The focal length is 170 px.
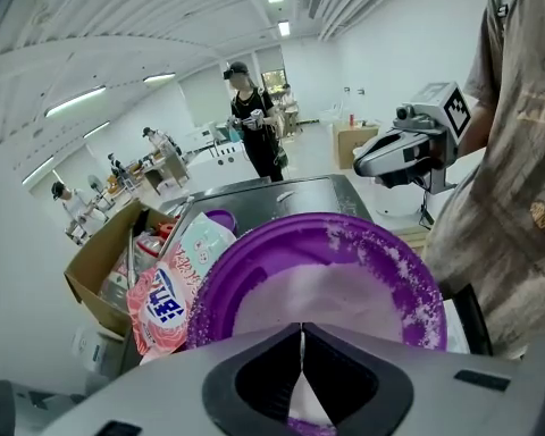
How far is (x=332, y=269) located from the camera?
15.1 cm

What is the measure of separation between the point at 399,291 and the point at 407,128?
222 mm

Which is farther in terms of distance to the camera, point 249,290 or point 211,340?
point 249,290

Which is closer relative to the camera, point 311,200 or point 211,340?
point 211,340

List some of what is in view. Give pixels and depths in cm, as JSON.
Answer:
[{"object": "purple tub", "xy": [233, 275], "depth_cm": 13.9}]

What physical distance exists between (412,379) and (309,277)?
0.418 ft

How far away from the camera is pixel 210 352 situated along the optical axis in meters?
0.060

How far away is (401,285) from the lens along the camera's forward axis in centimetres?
10.0

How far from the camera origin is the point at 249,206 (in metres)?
0.479

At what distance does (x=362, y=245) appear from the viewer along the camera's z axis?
5.05 inches

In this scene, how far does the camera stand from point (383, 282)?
0.119 metres

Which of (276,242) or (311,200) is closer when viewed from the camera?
(276,242)

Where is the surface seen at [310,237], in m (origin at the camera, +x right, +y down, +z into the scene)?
(0.034, 0.018, 0.150)

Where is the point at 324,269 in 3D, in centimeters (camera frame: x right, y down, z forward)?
(4.9, 4.9, 15.4)

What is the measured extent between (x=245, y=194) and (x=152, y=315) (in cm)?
39.1

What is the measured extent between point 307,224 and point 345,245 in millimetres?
40

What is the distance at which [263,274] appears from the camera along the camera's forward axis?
6.16 inches

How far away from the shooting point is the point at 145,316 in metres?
0.250
